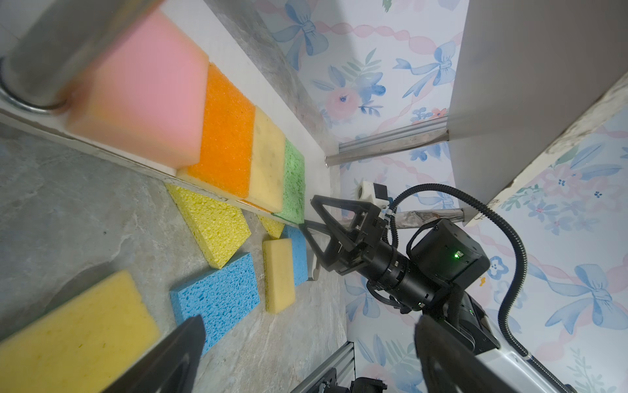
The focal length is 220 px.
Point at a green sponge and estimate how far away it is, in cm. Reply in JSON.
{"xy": [291, 213], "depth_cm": 32.5}
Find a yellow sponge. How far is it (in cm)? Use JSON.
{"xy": [217, 223], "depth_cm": 28.6}
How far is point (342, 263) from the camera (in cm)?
32.1
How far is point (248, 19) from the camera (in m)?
0.437
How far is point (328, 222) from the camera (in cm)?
27.9
